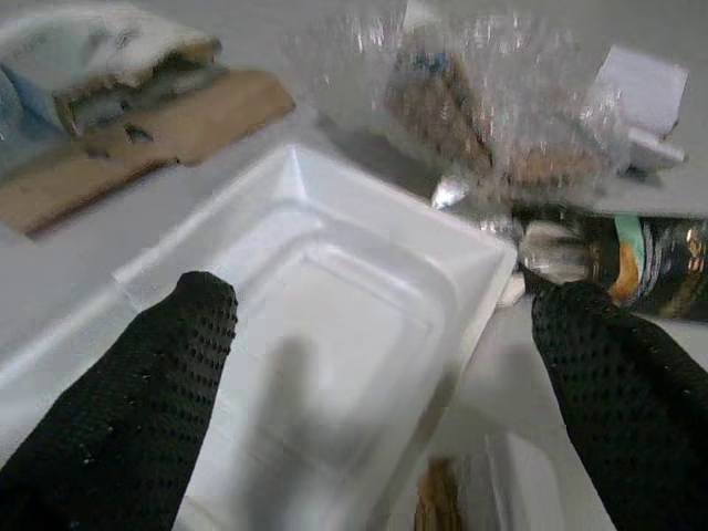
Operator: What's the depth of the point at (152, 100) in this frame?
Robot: 25.1 centimeters
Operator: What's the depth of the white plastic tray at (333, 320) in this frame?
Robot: 17.0 centimeters
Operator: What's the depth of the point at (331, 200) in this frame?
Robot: 17.8 centimeters
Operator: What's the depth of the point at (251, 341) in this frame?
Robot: 16.3 centimeters
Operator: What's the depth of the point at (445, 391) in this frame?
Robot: 12.5 centimeters
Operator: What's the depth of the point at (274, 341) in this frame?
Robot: 16.3 centimeters
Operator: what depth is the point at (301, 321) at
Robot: 16.9 centimeters
